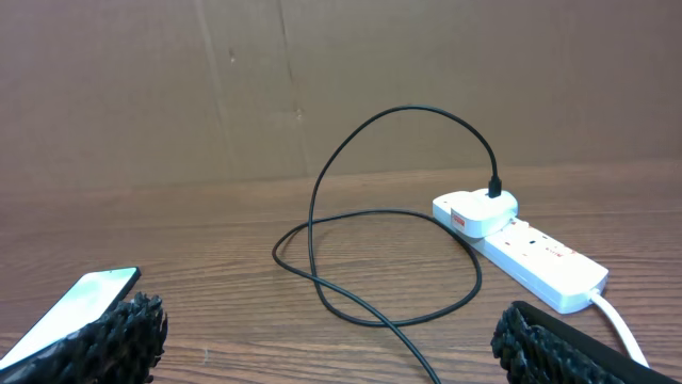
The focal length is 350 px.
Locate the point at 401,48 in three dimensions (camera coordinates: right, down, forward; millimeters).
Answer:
(100, -224, 545)

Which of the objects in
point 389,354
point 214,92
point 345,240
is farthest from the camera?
point 214,92

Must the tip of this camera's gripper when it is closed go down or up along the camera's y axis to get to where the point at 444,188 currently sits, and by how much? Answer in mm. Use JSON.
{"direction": "up", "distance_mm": 38}

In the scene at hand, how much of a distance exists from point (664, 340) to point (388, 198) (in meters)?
0.338

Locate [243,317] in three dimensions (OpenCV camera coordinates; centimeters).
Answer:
(-9.6, 12.9, 35.0)

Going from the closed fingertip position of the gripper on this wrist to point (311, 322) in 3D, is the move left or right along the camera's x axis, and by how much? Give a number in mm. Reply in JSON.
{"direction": "left", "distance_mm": 25}

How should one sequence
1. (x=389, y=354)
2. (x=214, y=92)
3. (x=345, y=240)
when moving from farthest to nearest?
(x=214, y=92)
(x=345, y=240)
(x=389, y=354)

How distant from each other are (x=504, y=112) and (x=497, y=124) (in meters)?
0.021

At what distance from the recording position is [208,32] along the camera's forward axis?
1.902ft

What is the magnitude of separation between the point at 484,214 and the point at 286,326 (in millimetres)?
236

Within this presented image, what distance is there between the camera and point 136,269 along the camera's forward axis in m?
0.433

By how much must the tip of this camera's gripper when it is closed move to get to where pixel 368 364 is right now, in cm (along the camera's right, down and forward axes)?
(2.5, 10.9, 19.1)

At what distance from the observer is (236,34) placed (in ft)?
1.885

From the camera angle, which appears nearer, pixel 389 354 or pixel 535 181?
pixel 389 354

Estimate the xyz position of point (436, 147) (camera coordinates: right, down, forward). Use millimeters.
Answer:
(172, -74, 604)

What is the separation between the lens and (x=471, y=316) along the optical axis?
316 mm

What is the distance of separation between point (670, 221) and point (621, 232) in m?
0.064

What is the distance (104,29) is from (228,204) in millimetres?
380

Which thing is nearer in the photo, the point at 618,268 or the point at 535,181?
the point at 618,268

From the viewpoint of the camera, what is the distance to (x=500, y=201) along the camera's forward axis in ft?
1.248

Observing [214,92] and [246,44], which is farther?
[214,92]

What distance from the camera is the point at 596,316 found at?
0.297 metres

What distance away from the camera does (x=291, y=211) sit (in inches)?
21.30

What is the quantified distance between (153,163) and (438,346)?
0.646 metres

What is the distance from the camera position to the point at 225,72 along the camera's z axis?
23.80 inches

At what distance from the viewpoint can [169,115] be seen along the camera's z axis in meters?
0.655

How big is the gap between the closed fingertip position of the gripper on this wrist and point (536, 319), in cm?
4.9
